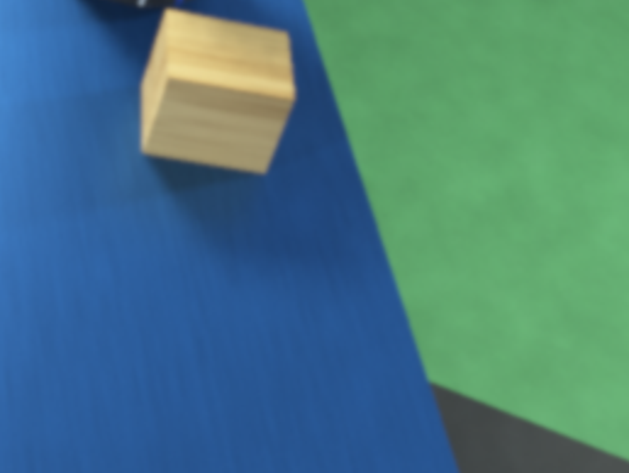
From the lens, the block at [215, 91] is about sixty-eight centimetres away.
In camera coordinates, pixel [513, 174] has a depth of two hundred ninety-seven centimetres.
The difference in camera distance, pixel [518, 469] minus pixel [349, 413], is sixty centimetres.
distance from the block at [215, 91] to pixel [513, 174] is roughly two hundred thirty-two centimetres
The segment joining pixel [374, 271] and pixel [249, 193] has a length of six centimetres.
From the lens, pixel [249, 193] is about seventy centimetres away.
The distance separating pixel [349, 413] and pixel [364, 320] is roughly five centimetres.
